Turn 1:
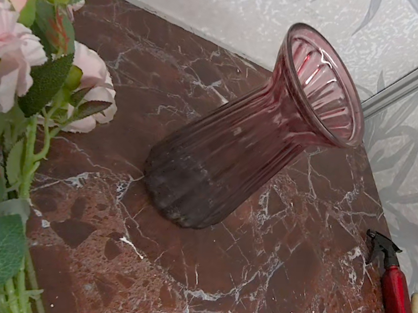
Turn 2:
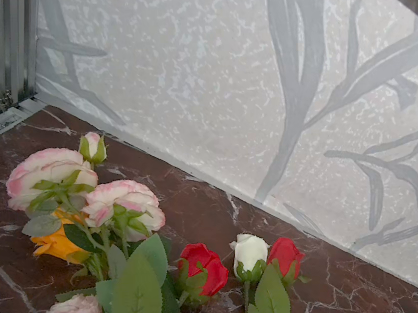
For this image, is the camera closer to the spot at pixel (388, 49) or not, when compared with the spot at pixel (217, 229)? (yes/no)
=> Yes.
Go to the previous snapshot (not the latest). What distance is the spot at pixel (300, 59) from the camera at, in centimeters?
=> 27.9 centimeters.
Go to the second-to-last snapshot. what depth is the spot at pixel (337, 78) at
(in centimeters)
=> 28.9 centimeters.
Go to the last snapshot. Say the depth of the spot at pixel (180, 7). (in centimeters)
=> 50.0 centimeters.
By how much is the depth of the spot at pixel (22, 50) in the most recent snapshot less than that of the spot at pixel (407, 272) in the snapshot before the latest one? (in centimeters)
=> 10.6 centimeters.
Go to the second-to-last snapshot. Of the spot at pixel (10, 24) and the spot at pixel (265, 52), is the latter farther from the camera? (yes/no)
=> Yes.
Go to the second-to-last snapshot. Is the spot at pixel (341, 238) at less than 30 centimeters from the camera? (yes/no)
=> No.
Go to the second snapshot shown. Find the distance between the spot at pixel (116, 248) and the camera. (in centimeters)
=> 35.5 centimeters.
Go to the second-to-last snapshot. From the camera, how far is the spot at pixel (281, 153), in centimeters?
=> 28.5 centimeters.
